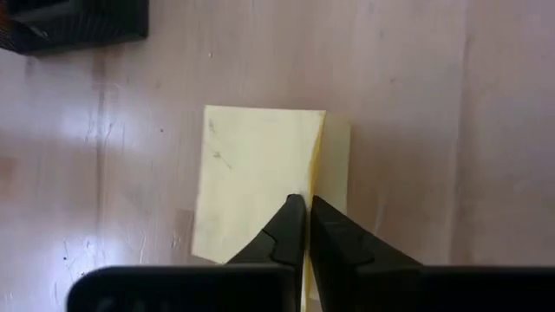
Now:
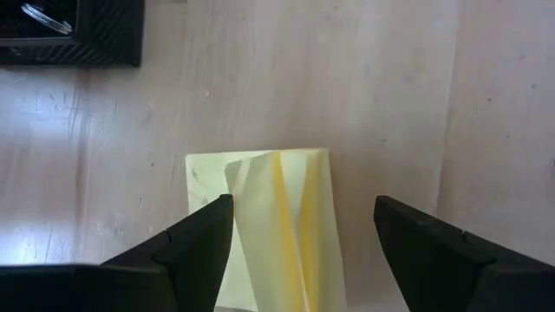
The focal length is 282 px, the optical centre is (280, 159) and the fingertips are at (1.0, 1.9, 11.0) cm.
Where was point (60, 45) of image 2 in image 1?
[68, 16]
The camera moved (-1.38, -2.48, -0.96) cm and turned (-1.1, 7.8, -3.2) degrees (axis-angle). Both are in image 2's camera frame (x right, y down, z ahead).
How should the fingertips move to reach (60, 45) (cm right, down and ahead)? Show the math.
Same point in image 1: (68, 16)
Lens distortion: small
Corrected for the turn = (68, 16) rotated by (1.1, -7.8, 3.2) degrees = (8, -24)
Parallax in y = -24 − 45 = -69 px
Pixels from centre = -24 − 159 = -183 px
Depth = (focal length × move down − pixels from centre × move ahead) / parallax = (282 × (-2.48) − (-183) × (-0.96)) / (-69) = (-699.36 − 175.68) / (-69) = -875.04 / (-69) = 12.7 cm
Right of the camera = (x − centre x) × depth / focal length = (60 − 280) × 12.7 / 282 = -9.9 cm
Down from the camera = (y − centre y) × depth / focal length = (45 − 159) × 12.7 / 282 = -5.1 cm
Offset = (right, down, depth) − fingertips = (-9.9, -5.1, 12.7) − (1.0, 1.9, 11.0) = (-10.9, -7.0, 1.7) cm
Between the fingers? no
